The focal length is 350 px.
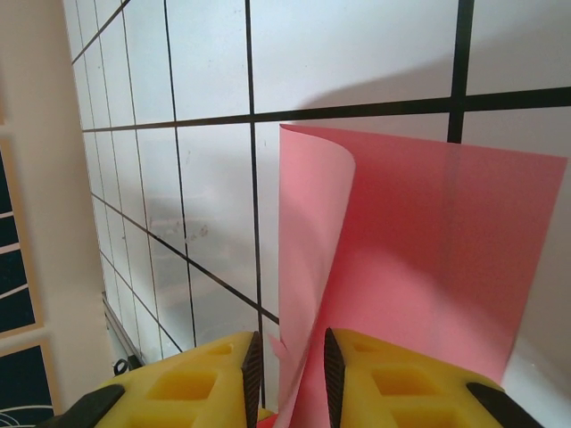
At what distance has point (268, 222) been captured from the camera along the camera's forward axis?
17.2 cm

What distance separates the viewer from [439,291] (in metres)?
0.10

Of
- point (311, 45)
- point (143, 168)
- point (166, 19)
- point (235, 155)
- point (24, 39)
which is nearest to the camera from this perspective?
point (311, 45)

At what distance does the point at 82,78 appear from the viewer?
1.596 feet

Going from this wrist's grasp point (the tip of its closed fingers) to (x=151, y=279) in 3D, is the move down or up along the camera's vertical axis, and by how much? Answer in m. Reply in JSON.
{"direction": "down", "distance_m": 0.030}

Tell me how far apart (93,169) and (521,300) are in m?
0.58

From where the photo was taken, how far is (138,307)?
0.43 m

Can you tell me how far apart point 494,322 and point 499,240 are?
0.074 feet

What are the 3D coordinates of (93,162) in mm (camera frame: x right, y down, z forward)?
(-287, -83, 524)

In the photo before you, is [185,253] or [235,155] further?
[185,253]

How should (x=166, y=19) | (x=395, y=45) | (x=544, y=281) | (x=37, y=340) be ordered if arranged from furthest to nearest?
(x=37, y=340), (x=166, y=19), (x=395, y=45), (x=544, y=281)

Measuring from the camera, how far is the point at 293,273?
159 millimetres

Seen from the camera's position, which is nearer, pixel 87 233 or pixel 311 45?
pixel 311 45

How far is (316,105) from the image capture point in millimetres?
133

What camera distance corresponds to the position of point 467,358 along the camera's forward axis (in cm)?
10.1

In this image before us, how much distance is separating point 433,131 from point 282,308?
0.11m

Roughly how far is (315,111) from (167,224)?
0.655ft

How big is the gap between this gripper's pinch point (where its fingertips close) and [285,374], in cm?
9.5

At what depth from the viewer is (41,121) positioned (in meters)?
0.56

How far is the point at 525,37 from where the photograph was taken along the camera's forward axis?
77 mm

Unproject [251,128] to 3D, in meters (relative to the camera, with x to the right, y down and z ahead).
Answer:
(-0.017, -0.043, 0.171)

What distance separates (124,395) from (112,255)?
512mm

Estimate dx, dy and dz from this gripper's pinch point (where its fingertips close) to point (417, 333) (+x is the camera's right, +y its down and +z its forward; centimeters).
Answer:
(4.1, 0.3, 2.0)

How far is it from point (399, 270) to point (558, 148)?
0.06 meters

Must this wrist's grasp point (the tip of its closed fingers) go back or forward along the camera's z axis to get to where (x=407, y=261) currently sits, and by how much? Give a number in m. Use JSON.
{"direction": "forward", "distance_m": 0.019}

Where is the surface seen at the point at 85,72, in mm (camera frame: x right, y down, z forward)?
(-269, -195, 470)
